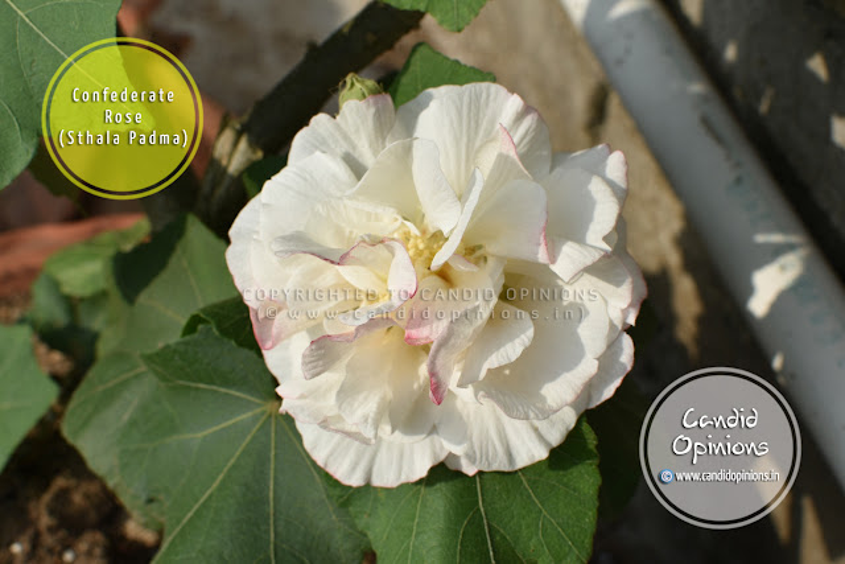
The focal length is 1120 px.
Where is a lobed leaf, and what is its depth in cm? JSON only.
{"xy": [432, 74], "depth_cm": 31.8}
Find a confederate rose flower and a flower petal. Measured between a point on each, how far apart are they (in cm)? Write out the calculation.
Confederate rose flower: at (436, 285), depth: about 27.3 cm
Flower petal: at (371, 457), depth: about 28.5 cm
Offset across the image: about 4.7 cm
Depth offset = 28.5 - 27.3 = 1.2 cm
Straight-line distance = sqrt(offset across the image^2 + depth offset^2) = sqrt(4.7^2 + 1.2^2) = 4.9 cm
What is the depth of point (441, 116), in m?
0.278
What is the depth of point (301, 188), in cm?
27.6
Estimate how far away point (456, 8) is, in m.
0.288
